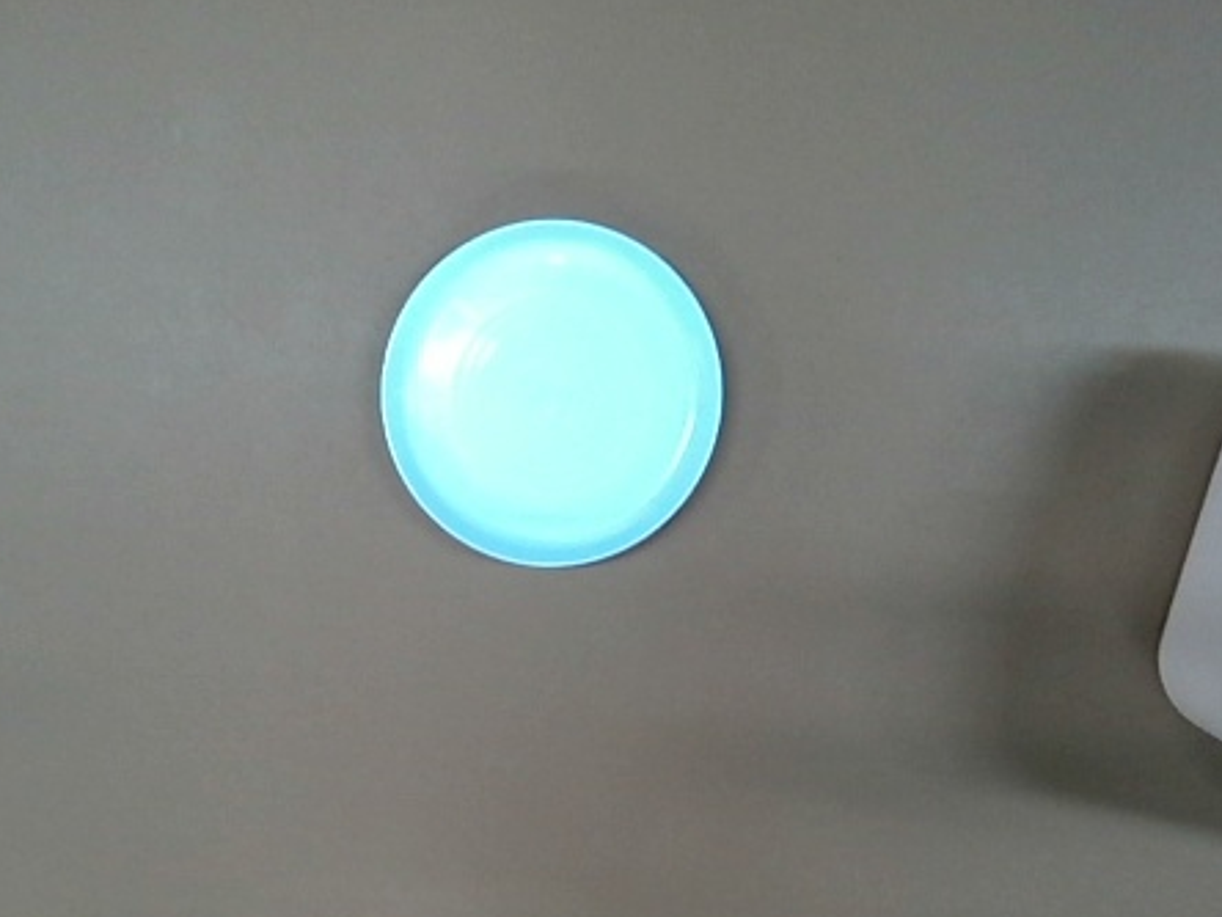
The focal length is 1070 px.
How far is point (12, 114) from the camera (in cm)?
58.5
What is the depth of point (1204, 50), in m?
0.55
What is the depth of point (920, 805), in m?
0.62
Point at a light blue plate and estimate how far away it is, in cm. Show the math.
Pixel: (549, 370)
Opposite edges: (551, 221), (551, 565)
Apparent size = 565 - 221 = 344 px
Actual size ≈ 18.5 cm
Distance = focal length × actual size / apparent size = 1070 × 18.5 / 344 = 57.5 cm
